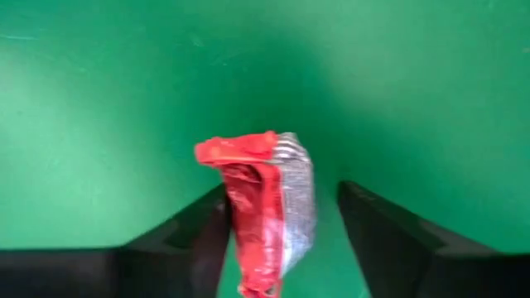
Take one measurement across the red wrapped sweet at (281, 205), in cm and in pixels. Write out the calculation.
True size ≈ 2.9 cm
Edges: (232, 221), (314, 195)
Size in pixels = sqrt((314 - 232)^2 + (221 - 195)^2) = 86 px
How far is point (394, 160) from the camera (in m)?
0.097
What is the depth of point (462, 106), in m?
0.089
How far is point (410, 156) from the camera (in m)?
0.096
